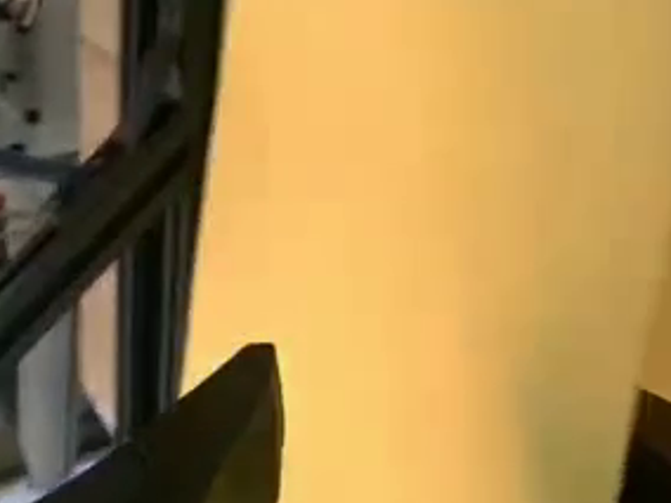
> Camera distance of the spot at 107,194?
0.246 m or so.
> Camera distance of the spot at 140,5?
0.281 m or so.
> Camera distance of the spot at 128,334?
0.324 m or so.
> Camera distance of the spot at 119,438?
0.354 m or so.
